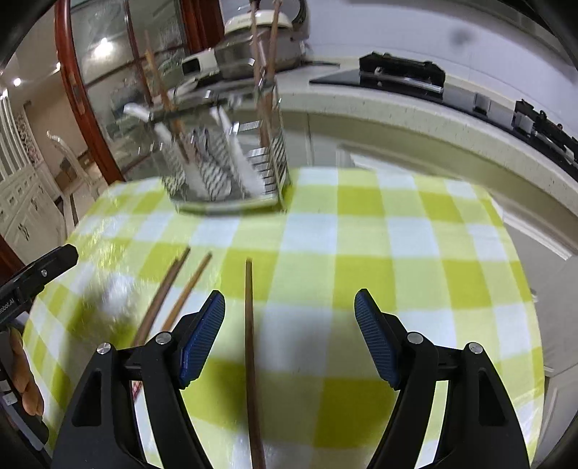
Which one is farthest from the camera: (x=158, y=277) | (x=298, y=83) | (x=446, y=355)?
(x=298, y=83)

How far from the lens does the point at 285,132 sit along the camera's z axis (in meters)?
0.441

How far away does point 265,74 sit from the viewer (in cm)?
18.4

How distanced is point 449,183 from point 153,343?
38.0cm

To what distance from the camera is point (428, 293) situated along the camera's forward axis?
0.170 meters

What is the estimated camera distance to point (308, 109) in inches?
13.56

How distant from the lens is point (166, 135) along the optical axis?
0.601 ft

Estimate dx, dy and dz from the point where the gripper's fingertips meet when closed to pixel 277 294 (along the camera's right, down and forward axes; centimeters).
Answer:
(-1.3, 1.3, 6.3)

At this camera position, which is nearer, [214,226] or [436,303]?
[436,303]

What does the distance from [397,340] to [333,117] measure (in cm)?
37.9

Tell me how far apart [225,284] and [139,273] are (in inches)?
4.86

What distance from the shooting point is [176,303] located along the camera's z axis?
0.631ft

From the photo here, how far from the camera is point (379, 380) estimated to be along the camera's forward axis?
131 mm

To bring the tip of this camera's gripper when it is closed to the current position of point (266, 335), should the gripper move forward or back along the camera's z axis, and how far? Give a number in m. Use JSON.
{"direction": "forward", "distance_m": 0.038}

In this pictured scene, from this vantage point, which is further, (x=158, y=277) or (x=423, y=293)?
(x=158, y=277)

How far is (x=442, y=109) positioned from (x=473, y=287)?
268 mm

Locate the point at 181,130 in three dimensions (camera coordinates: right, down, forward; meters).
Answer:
(-0.105, -0.105, 0.178)

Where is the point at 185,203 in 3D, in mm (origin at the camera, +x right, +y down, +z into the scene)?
(-133, -45, 256)

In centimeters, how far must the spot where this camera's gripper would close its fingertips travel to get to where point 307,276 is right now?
7.3

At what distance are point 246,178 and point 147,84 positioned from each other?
106.5cm

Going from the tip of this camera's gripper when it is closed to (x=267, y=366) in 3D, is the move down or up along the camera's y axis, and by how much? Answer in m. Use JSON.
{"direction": "down", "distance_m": 0.061}

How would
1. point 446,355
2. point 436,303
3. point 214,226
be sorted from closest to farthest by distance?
point 446,355 → point 436,303 → point 214,226

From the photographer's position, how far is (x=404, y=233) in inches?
8.67

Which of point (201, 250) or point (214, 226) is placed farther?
point (214, 226)

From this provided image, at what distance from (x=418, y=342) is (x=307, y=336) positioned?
10.9cm

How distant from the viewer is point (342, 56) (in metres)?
0.659

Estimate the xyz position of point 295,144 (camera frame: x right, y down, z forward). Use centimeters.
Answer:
(1.0, -20.2, 44.9)
